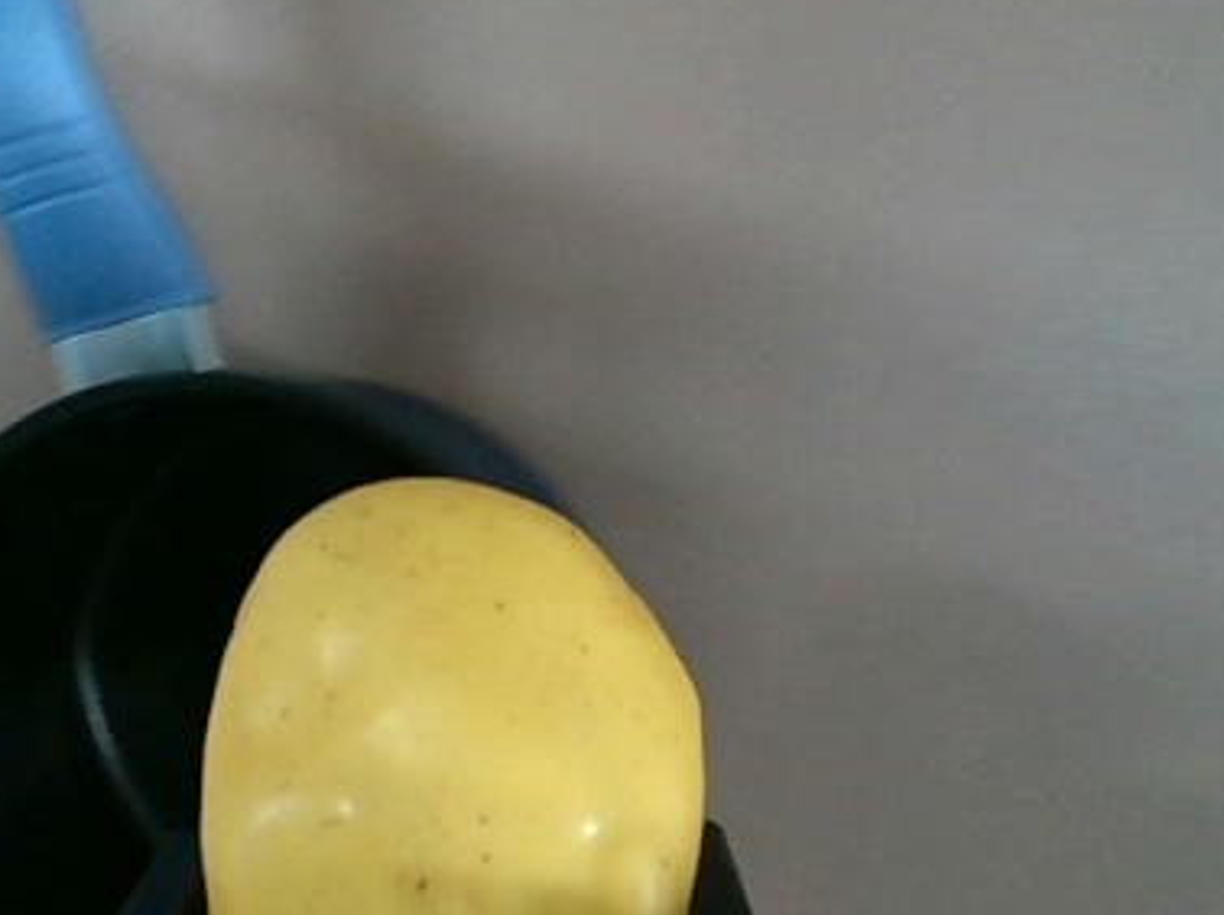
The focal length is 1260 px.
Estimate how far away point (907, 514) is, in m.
0.310
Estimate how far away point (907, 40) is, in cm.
30.2
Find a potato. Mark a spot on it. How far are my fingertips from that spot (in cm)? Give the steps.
Where the fingertips would meet: at (444, 884), depth ≈ 16.4 cm
Potato: at (446, 845), depth ≈ 11.8 cm
Forward = object depth - fingertip depth = 11.8 - 16.4 = -4.6 cm
Right of the fingertips ≈ 0.3 cm
Down from the fingertips ≈ -2.0 cm
Straight-line distance = √(forward² + right² + down²) = √((-4.6)² + 0.3² + (-2.0)²) = 5.0 cm
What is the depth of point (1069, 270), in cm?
29.9
